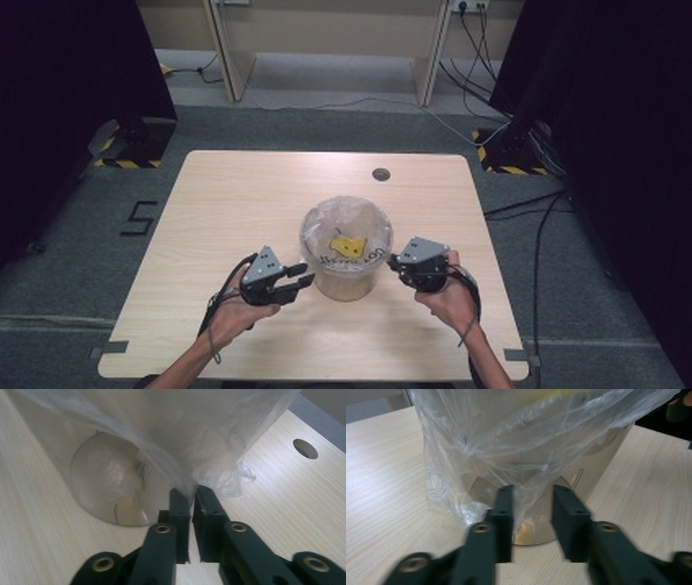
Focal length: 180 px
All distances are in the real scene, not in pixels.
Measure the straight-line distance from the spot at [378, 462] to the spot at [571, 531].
30.8 cm
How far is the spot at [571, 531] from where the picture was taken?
7.8 cm
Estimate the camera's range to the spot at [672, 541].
19.9 cm
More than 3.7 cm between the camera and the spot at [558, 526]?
Yep
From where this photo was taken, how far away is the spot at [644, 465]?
30.2 cm
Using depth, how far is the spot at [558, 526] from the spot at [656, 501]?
22.6 cm
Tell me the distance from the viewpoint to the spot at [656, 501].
24.2 cm
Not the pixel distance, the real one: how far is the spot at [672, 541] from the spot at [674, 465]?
17.8 cm
